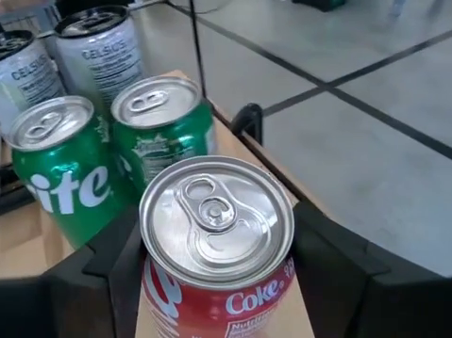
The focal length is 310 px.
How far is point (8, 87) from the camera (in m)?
0.199
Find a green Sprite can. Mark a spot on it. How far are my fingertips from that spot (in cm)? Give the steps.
Where the fingertips would meet: pixel (216, 220), depth ≈ 10.9 cm
Green Sprite can: pixel (64, 159), depth ≈ 18.2 cm
Forward = object depth − fingertip depth = 18.2 − 10.9 = 7.3 cm
Right of the fingertips ≈ -8.3 cm
Down from the fingertips ≈ -2.4 cm
Straight-line distance = √(forward² + right² + down²) = √(7.3² + (-8.3)² + (-2.4)²) = 11.3 cm
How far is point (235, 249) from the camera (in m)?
0.097
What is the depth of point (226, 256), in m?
0.096
